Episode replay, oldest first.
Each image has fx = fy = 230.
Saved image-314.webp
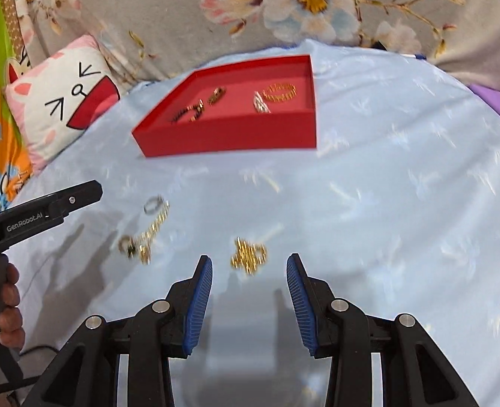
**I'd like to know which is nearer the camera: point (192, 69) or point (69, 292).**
point (69, 292)

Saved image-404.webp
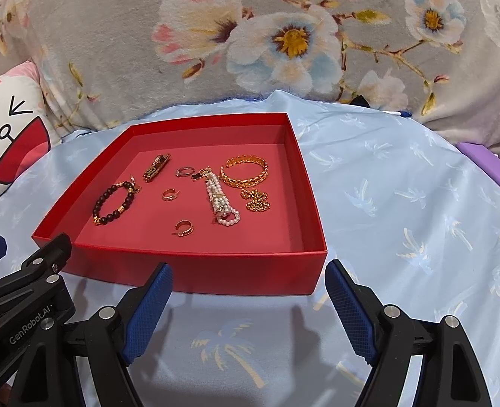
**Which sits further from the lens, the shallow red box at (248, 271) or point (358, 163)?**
point (358, 163)

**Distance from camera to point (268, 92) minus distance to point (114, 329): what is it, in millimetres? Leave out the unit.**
371

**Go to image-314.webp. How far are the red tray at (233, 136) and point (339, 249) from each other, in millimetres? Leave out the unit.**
169

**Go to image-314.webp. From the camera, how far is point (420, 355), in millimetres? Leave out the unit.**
49

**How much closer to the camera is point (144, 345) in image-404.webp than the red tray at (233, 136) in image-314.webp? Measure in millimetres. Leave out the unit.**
190

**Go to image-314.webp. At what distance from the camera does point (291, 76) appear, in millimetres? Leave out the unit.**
397

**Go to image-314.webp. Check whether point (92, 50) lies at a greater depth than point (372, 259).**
Yes.

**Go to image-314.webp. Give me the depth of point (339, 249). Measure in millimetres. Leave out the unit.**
165

